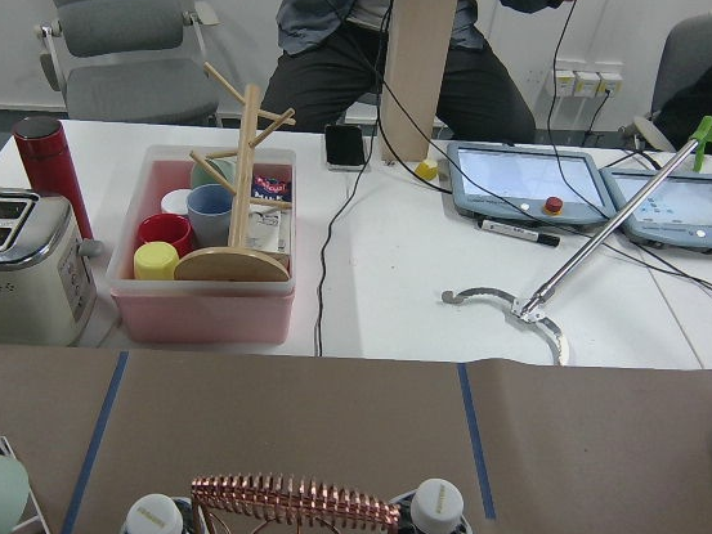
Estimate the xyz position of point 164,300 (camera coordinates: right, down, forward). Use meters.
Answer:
(-0.245, 0.043, 0.757)

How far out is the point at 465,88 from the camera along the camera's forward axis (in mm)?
1417

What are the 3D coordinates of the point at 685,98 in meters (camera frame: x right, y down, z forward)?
(0.908, -0.465, 1.684)

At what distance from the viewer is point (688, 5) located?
2404 millimetres

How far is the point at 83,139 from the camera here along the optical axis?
119.5cm

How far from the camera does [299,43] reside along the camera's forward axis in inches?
55.51

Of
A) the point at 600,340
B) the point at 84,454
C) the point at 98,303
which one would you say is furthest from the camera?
the point at 600,340

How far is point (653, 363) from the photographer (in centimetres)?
89.1

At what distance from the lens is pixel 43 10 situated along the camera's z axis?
2206mm

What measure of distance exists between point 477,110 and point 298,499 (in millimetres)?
1285

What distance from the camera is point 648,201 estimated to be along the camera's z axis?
1.156m

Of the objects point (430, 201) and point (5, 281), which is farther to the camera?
point (430, 201)

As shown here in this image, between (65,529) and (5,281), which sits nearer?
(65,529)

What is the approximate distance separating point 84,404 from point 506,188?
2.701ft

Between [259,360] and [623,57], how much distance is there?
7.928ft

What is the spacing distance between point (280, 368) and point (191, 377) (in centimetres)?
10.1

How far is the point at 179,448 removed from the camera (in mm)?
606

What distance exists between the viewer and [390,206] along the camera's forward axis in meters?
1.117

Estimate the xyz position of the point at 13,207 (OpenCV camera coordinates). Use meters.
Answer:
(-0.428, -0.074, 0.737)

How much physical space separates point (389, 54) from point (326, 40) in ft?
1.160

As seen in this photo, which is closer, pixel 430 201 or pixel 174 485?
pixel 174 485

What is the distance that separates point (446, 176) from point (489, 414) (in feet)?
2.076

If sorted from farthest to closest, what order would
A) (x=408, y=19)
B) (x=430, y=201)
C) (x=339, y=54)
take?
(x=339, y=54), (x=430, y=201), (x=408, y=19)
